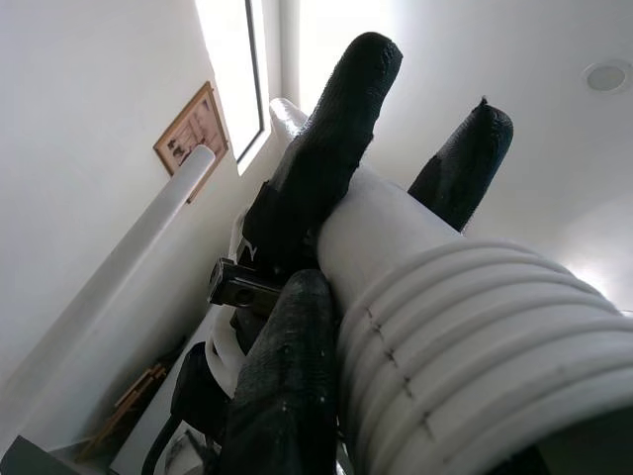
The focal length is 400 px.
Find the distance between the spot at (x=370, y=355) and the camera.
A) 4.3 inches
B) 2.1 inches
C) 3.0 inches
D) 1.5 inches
C
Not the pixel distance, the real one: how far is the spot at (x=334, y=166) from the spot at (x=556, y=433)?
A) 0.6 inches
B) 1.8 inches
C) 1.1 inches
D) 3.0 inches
D
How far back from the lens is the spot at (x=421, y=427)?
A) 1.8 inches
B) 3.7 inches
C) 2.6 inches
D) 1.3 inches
C
